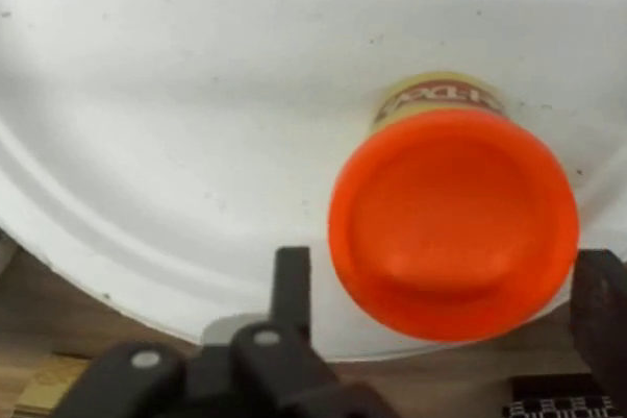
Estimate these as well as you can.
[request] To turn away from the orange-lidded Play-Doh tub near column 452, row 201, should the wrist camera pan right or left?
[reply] Left.
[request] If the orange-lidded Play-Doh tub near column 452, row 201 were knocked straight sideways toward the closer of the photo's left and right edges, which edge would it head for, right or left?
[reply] Right.
